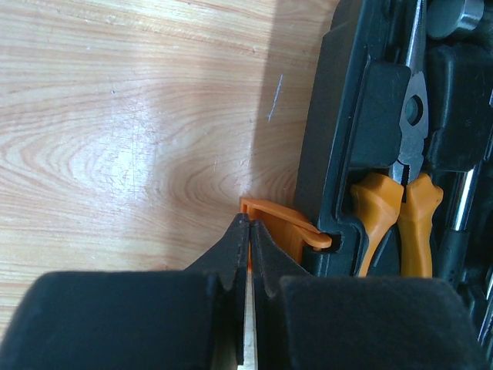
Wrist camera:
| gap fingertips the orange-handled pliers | 73 mm |
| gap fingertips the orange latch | 26 mm |
